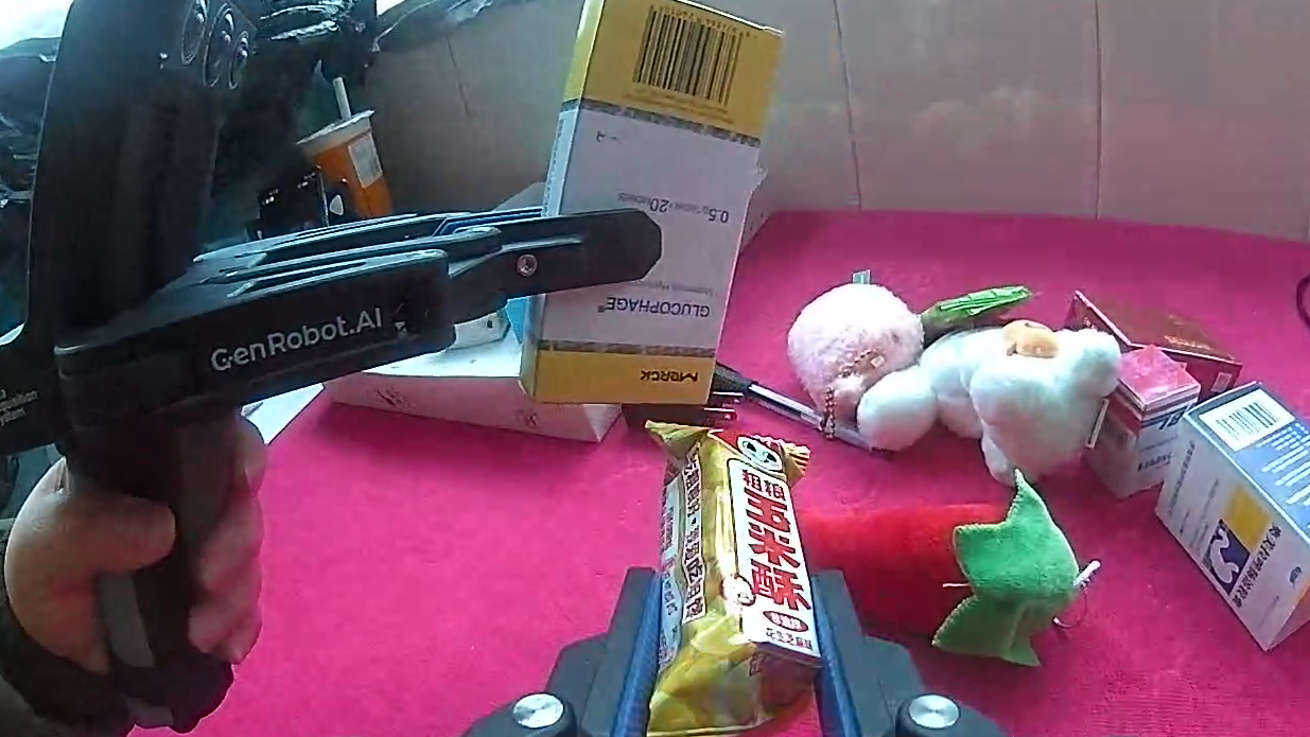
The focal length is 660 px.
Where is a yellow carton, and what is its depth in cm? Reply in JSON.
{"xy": [668, 84], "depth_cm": 15.5}
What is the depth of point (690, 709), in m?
0.093
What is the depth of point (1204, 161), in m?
0.377
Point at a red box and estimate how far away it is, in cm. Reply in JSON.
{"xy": [1140, 328], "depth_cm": 25.6}
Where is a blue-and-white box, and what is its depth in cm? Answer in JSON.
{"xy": [1263, 501], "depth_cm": 15.8}
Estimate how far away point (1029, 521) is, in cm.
18.0
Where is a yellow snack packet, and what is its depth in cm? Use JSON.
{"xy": [739, 644], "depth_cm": 9.3}
